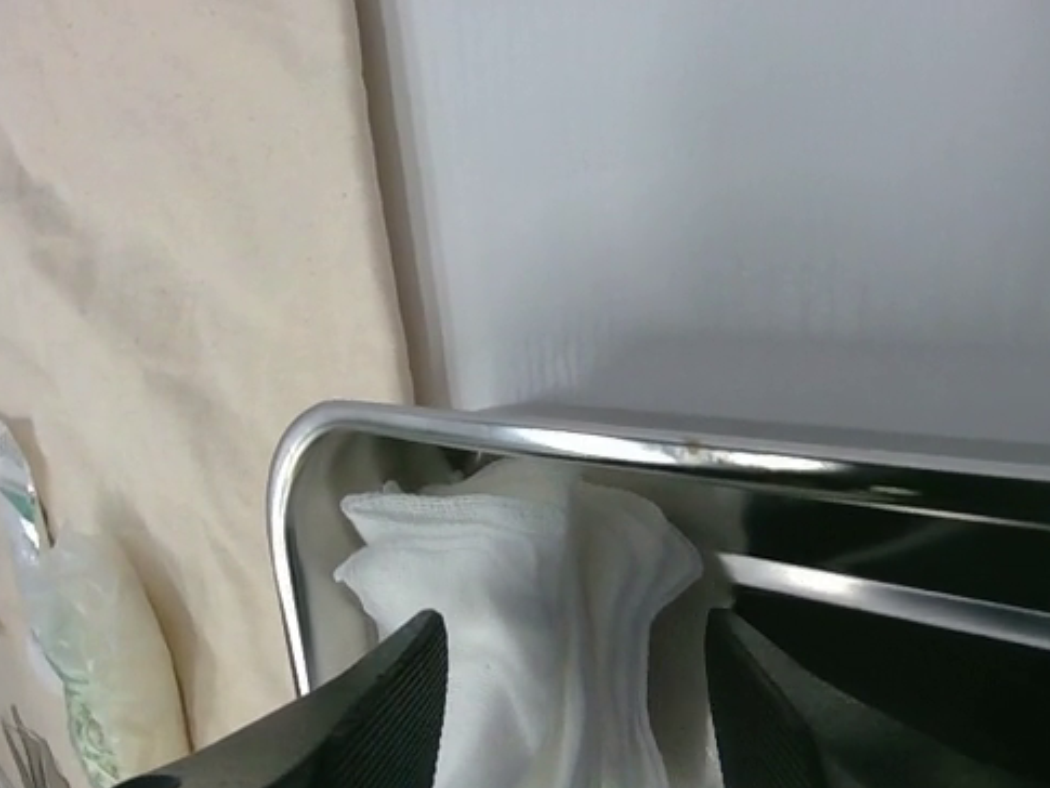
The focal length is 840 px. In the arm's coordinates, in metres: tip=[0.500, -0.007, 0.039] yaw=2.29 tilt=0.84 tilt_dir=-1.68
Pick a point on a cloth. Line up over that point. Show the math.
Cloth: at (148, 263)
Spot straight below the gripper: (577, 623)
Offset right in the image ≈ -0.171 m
Offset up in the image ≈ 0.063 m
Image right, in the arm's axes = (cos(yaw), sin(yaw)) = (cos(2.29), sin(2.29)) = (-0.659, 0.752)
Image up, in the arm's axes = (-sin(yaw), cos(yaw)) = (-0.752, -0.659)
Move = offset right × image right + offset up × image up = -0.171 × (-0.659, 0.752) + 0.063 × (-0.752, -0.659) = (0.065, -0.170) m
Goal = tip + move = (0.500, -0.007) + (0.065, -0.170) = (0.565, -0.177) m
Distance to move = √(0.065² + (-0.170)²) = 0.182 m
Already lined up (within 0.02 m)? 0.182 ≥ 0.02, so no
